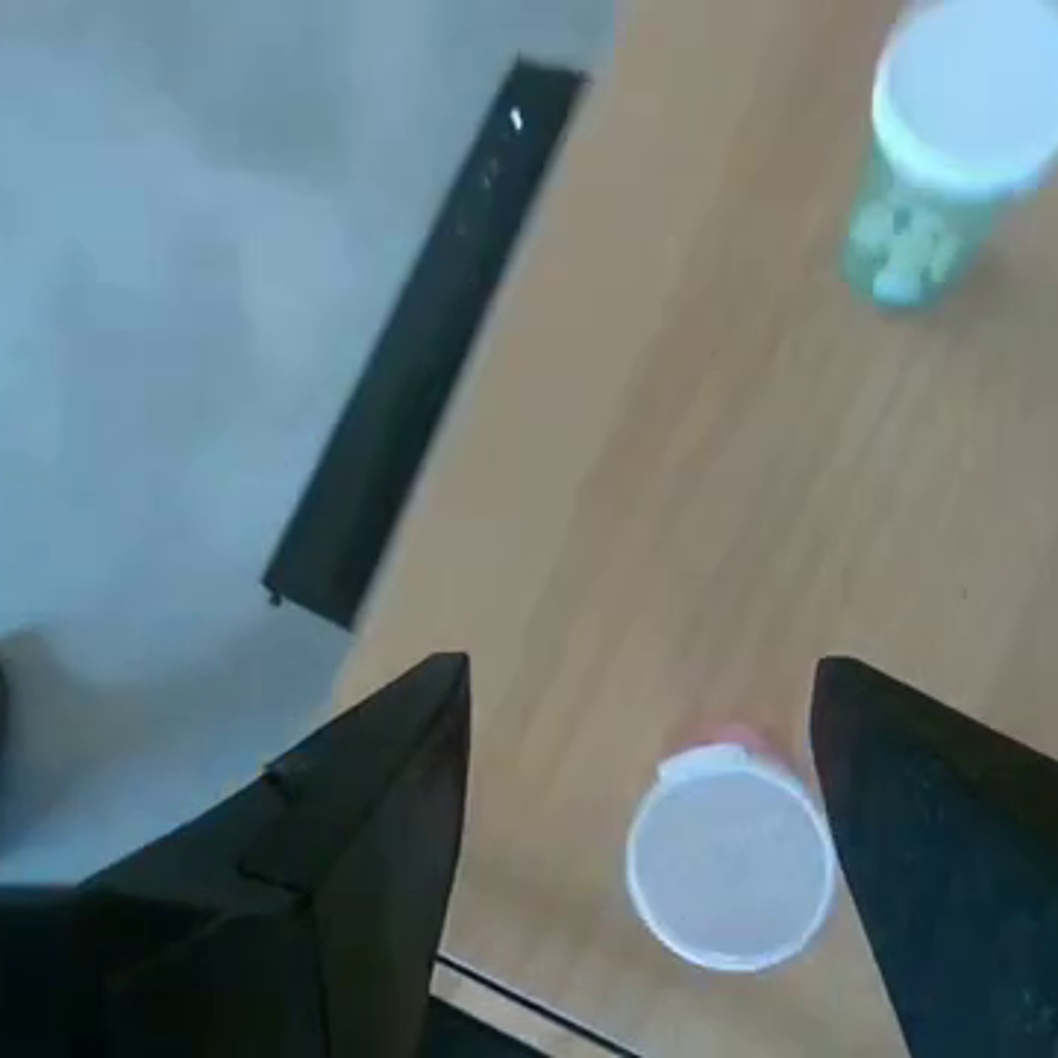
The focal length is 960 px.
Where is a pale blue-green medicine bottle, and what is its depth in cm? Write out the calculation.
Position in the image: (983, 74)
Edge pixels: (873, 135), (1049, 168)
Span in pixels = √((1049 − 873)² + (168 − 135)²) = 179 px
Real span ≈ 2.3 cm
Depth = focal length × real span / span in pixels = 960 × 2.3 / 179 = 12.3 cm
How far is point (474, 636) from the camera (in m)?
0.188
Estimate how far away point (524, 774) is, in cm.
18.5
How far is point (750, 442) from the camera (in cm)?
18.3
